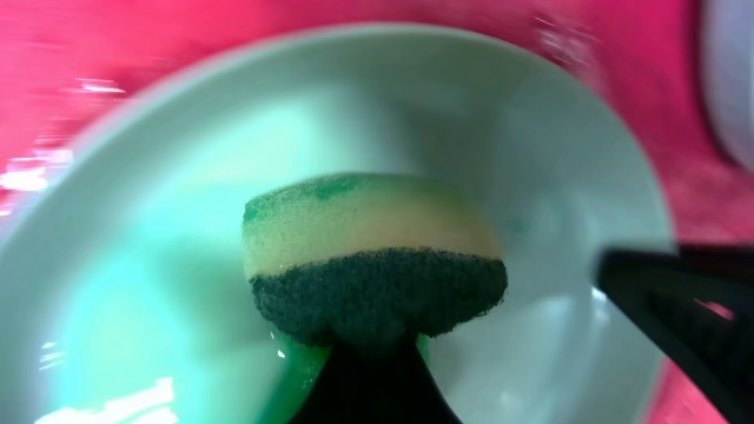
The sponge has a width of 3.9 centimeters.
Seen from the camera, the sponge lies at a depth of 8.3 centimeters.
